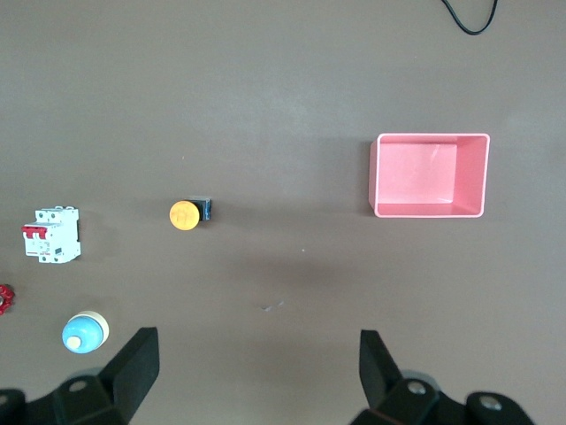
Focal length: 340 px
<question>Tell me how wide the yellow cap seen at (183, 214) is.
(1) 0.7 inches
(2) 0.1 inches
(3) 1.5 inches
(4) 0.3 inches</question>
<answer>(3)</answer>
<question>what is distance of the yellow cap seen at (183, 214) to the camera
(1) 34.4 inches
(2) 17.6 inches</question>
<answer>(2)</answer>
